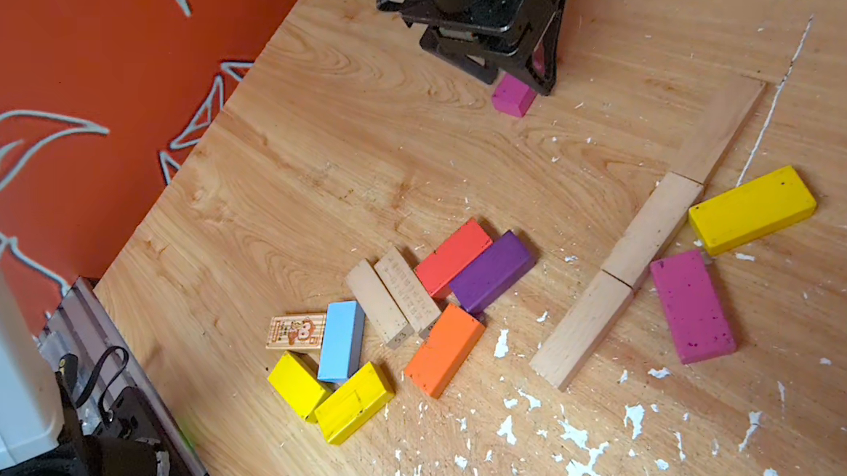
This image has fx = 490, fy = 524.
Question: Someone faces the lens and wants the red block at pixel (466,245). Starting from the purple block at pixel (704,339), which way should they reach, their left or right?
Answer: right

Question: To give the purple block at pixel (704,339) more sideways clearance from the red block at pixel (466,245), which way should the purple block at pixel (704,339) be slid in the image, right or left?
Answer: right

